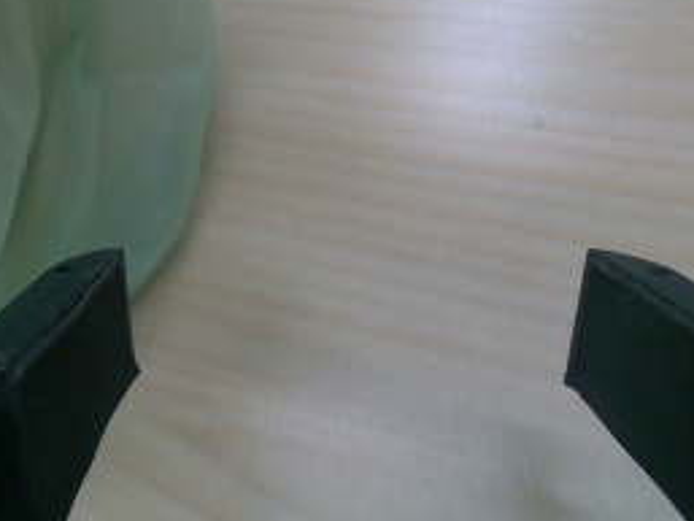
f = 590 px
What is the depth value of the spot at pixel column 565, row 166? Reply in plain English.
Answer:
Relative to the camera, the spot at pixel column 565, row 166 sits at a depth of 17.4 cm.
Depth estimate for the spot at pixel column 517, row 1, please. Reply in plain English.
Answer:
Looking through the camera, the spot at pixel column 517, row 1 is about 21.6 cm away.
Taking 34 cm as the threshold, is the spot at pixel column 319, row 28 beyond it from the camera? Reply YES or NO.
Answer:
NO
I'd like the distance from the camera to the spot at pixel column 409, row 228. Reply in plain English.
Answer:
From the viewpoint of this photo, the spot at pixel column 409, row 228 is 16.7 cm away.
